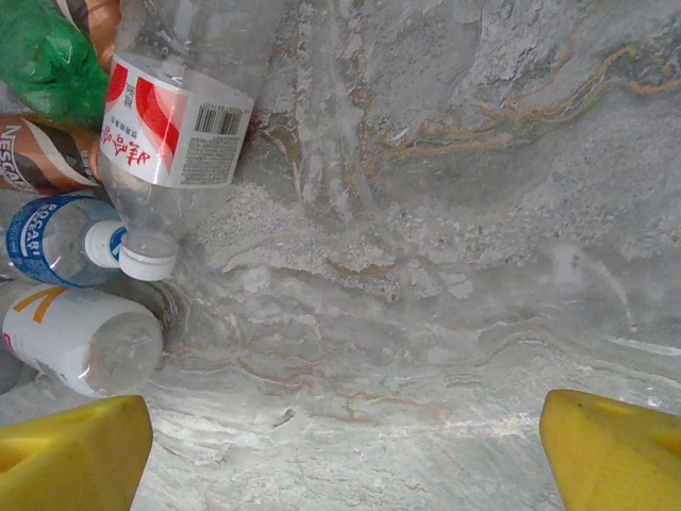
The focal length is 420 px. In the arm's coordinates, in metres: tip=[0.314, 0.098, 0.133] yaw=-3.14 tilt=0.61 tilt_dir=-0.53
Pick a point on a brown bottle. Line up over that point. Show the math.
Brown bottle: pixel (48, 159)
Going straight down, the gripper lands at: (474, 297)
Offset right in the image ≈ -0.259 m
Offset up in the image ≈ 0.075 m
Image right, in the arm's axes = (cos(yaw), sin(yaw)) = (cos(-3.14), sin(-3.14)) = (-1.000, -0.002)
Image up, in the arm's axes = (-sin(yaw), cos(yaw)) = (0.002, -1.000)
Move = offset right · image right + offset up · image up = -0.259 · (-1.000, -0.002) + 0.075 · (0.002, -1.000) = (0.259, -0.074) m
Goal = tip + move = (0.314, 0.098) + (0.259, -0.074) = (0.573, 0.024) m
Distance to move = √(0.259² + (-0.074)²) = 0.269 m
Lined up before the move (within 0.02 m)? 0.269 ≥ 0.02, so no
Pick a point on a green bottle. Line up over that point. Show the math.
Green bottle: pixel (50, 69)
Going straight down, the gripper lands at: (474, 297)
Offset right in the image ≈ -0.240 m
Offset up in the image ≈ 0.126 m
Image right, in the arm's axes = (cos(yaw), sin(yaw)) = (cos(-3.14), sin(-3.14)) = (-1.000, -0.002)
Image up, in the arm's axes = (-sin(yaw), cos(yaw)) = (0.002, -1.000)
Move = offset right · image right + offset up · image up = -0.240 · (-1.000, -0.002) + 0.126 · (0.002, -1.000) = (0.240, -0.126) m
Goal = tip + move = (0.314, 0.098) + (0.240, -0.126) = (0.554, -0.028) m
Distance to move = √(0.240² + (-0.126)²) = 0.271 m
Lined up before the move (within 0.02 m)? 0.271 ≥ 0.02, so no
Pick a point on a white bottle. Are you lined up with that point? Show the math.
White bottle: pixel (93, 340)
Going straight down, the gripper lands at: (474, 297)
Offset right in the image ≈ -0.216 m
Offset up in the image ≈ -0.038 m
Image right, in the arm's axes = (cos(yaw), sin(yaw)) = (cos(-3.14), sin(-3.14)) = (-1.000, -0.002)
Image up, in the arm's axes = (-sin(yaw), cos(yaw)) = (0.002, -1.000)
Move = offset right · image right + offset up · image up = -0.216 · (-1.000, -0.002) + (-0.038) · (0.002, -1.000) = (0.216, 0.038) m
Goal = tip + move = (0.314, 0.098) + (0.216, 0.038) = (0.530, 0.136) m
Distance to move = √(0.216² + 0.038²) = 0.219 m
Lined up (within 0.02 m)? 0.219 ≥ 0.02, so no
